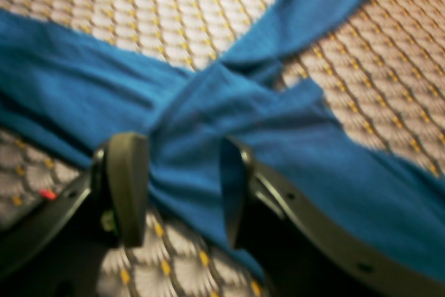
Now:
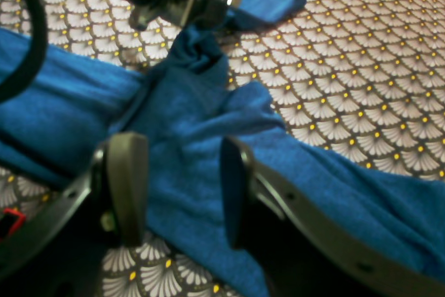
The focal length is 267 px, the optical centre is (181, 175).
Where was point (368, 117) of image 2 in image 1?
[431, 117]
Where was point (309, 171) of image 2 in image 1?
[366, 170]
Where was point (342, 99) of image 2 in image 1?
[399, 99]
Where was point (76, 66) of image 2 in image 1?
[120, 60]
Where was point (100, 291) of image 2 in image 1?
[132, 283]
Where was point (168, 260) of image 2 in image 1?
[204, 254]
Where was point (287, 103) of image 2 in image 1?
[336, 101]
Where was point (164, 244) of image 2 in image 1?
[200, 237]
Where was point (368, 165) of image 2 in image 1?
[431, 170]
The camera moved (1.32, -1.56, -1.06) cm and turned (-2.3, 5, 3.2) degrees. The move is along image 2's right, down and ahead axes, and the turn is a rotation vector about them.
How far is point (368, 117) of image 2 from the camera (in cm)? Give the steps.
In image 1: (431, 117)
Lens distortion: small
Corrected for the turn = (431, 117) rotated by (2.3, -5, -3.2) degrees = (389, 98)
Disparity in x = 389 - 368 = 21 px
Pixels from centre = 389 - 181 = 208 px
Depth = (focal length * move right - pixels from centre * move ahead) / disparity = (267 * 1.32 - 208 * (-1.06)) / 21 = (352.44 - (-220.48)) / 21 = 572.92 / 21 = 27.3 cm
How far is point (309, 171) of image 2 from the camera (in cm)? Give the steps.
In image 1: (366, 170)
Lens distortion: small
Corrected for the turn = (366, 170) rotated by (2.3, -5, -3.2) degrees = (333, 151)
Disparity in x = 333 - 309 = 24 px
Pixels from centre = 333 - 181 = 152 px
Depth = (focal length * move right - pixels from centre * move ahead) / disparity = (267 * 1.32 - 152 * (-1.06)) / 24 = (352.44 - (-161.12)) / 24 = 513.56 / 24 = 21.4 cm
